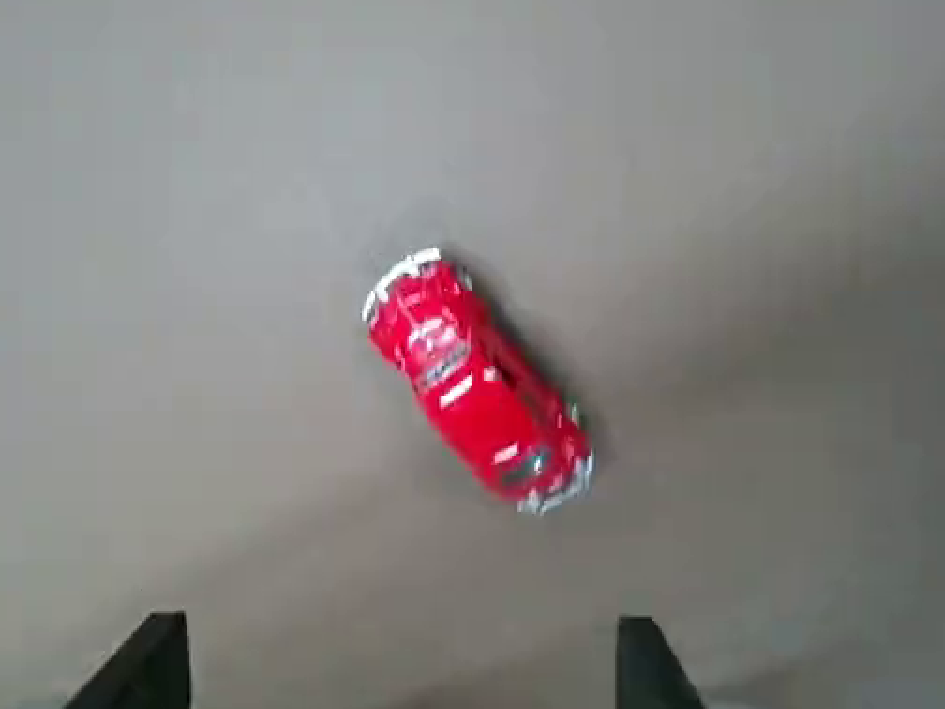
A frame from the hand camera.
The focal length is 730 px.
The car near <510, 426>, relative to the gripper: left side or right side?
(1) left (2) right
2
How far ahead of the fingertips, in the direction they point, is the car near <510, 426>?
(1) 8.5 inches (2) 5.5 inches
2
